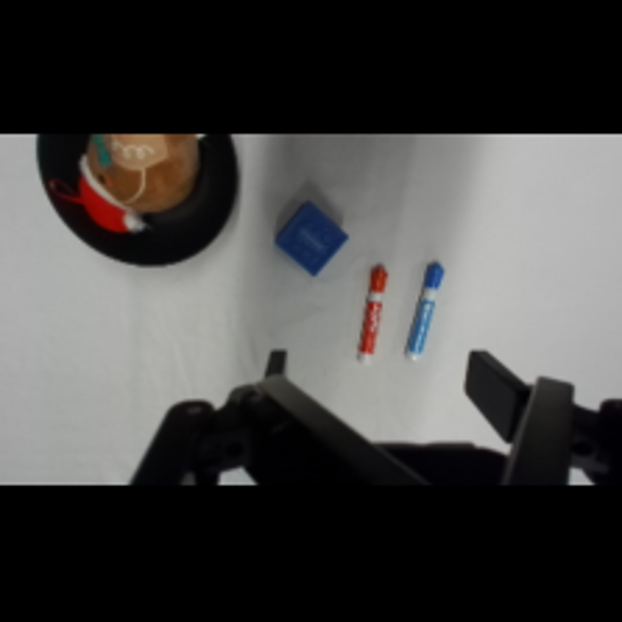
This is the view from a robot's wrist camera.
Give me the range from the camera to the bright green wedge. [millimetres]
Can't see any bright green wedge

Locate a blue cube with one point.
(311, 238)

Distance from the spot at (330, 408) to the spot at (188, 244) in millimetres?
278

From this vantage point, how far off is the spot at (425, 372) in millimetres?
460

